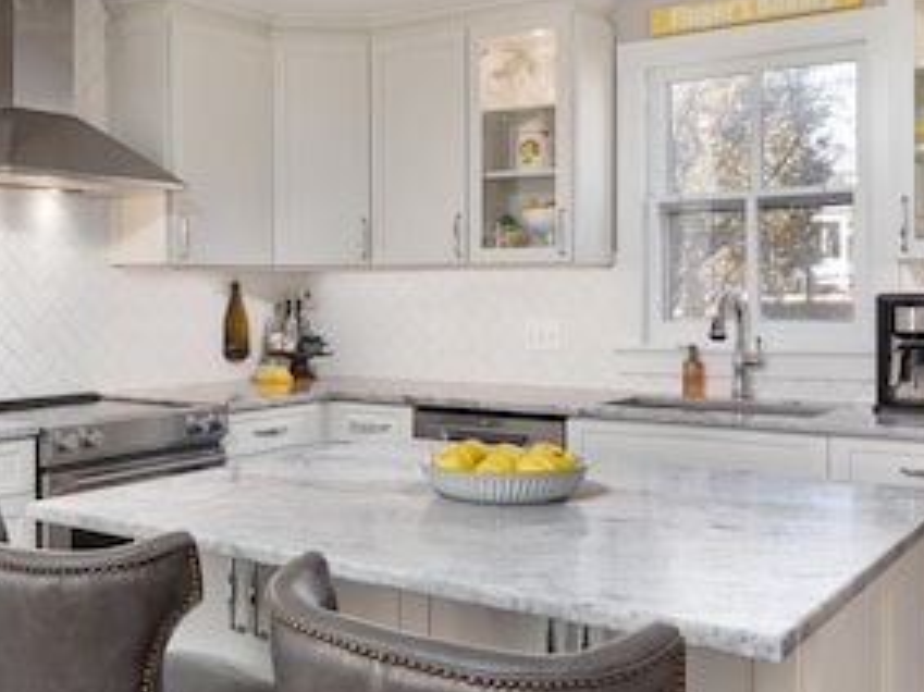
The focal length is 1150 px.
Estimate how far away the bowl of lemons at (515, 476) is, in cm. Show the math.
Endpoints: (424, 471), (586, 472)
Real size ~ 31.4 cm
Apparent size = sqrt((586 - 424)**2 + (472 - 471)**2) = 162 px
Distance = focal length * real size / apparent size = 1150 * 31.4 / 162 = 222.9 cm
